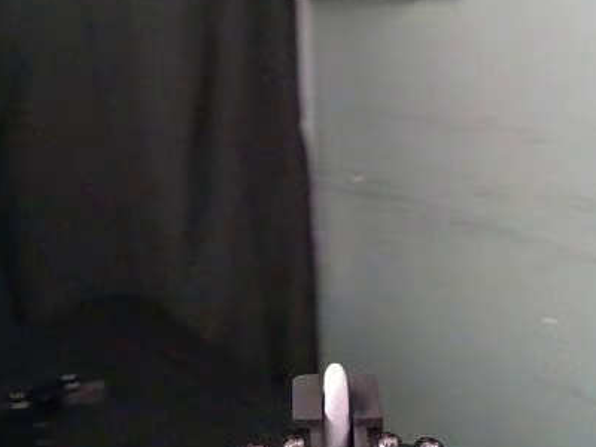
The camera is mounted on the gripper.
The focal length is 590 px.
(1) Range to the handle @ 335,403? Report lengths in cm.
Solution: 15.2 centimetres
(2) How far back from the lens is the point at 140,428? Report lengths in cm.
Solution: 66.3 centimetres
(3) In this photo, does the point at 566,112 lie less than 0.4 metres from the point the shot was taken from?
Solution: no
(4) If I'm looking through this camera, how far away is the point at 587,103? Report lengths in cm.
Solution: 67.3 centimetres
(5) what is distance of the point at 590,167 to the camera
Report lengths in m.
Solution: 0.692 metres
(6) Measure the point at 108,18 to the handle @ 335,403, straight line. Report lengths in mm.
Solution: 802 millimetres
